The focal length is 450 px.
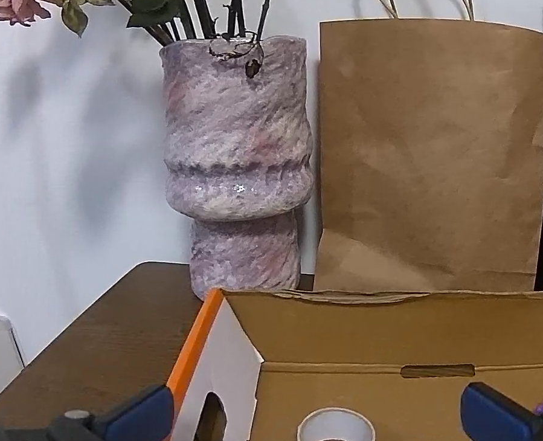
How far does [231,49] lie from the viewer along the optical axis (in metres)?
0.321

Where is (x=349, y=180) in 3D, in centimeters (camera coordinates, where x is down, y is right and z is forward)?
(-3.7, 7.0, 40.2)

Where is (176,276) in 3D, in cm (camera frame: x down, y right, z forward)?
(6.0, -10.5, 48.7)

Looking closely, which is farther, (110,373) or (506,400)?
(110,373)

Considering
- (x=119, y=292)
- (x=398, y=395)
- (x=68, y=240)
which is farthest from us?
(x=68, y=240)

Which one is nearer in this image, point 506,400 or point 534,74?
point 506,400

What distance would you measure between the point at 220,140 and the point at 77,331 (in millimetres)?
221

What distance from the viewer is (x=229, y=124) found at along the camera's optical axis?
13.38 inches

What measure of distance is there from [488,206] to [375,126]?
120 mm

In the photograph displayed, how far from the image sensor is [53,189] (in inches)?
22.59

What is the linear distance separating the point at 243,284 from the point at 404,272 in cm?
14.5

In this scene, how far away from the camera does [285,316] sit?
30.8 centimetres

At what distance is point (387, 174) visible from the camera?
1.252 feet

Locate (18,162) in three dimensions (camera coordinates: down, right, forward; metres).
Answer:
(-0.093, -0.368, 0.578)

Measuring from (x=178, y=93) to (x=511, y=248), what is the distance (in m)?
0.307

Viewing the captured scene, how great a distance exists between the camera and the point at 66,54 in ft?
1.649

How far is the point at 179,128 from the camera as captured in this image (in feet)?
1.172

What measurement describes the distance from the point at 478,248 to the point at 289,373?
0.193 meters

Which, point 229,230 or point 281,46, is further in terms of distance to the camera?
point 229,230

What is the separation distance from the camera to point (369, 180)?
1.285 ft

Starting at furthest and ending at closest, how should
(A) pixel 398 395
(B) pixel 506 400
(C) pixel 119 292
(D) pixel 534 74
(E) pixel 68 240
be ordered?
(E) pixel 68 240
(C) pixel 119 292
(D) pixel 534 74
(A) pixel 398 395
(B) pixel 506 400

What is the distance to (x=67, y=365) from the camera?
1.108ft

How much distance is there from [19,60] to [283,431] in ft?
1.867
